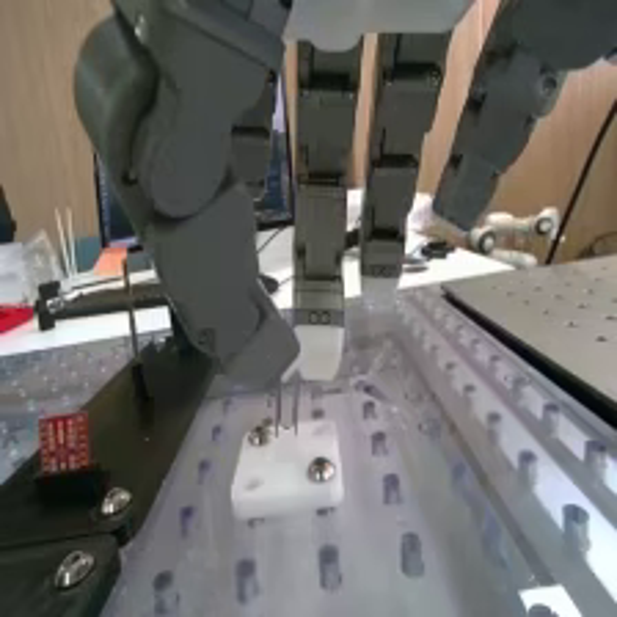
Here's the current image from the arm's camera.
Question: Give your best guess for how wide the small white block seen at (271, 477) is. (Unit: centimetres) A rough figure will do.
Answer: About 4 centimetres.

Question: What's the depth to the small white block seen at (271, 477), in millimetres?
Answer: About 134 millimetres.

